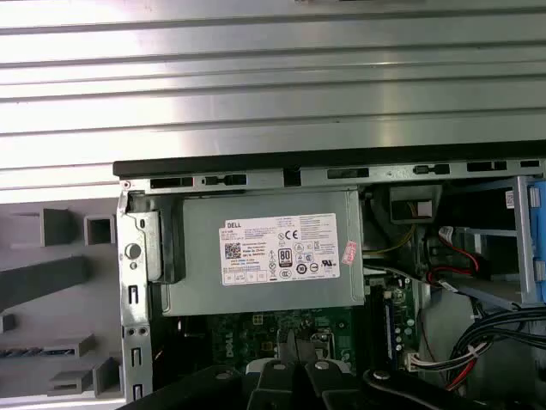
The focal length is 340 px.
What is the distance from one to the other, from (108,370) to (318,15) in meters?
0.449

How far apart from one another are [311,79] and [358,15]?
0.095m

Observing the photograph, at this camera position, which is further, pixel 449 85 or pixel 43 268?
pixel 449 85

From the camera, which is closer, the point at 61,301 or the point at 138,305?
the point at 138,305

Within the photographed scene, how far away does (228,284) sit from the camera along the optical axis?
0.221 meters

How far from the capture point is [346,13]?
0.394 m

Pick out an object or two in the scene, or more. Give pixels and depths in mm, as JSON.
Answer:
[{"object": "green motherboard", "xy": [257, 330], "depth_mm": 357}, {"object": "power supply", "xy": [266, 253], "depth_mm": 223}]

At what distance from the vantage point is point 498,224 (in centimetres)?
25.2

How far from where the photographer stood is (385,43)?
1.289 ft

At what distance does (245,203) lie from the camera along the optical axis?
0.223 meters

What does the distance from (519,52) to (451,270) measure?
279mm

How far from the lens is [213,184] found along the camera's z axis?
0.701 feet

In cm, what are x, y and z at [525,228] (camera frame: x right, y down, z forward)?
(16.5, 1.5, 21.9)

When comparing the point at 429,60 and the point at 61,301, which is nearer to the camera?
the point at 61,301

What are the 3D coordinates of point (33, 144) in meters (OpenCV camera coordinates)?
(-0.270, -0.068, 0.380)

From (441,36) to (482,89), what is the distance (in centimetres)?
7.8

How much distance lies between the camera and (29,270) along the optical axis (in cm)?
28.2

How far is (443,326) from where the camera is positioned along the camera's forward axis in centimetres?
36.8
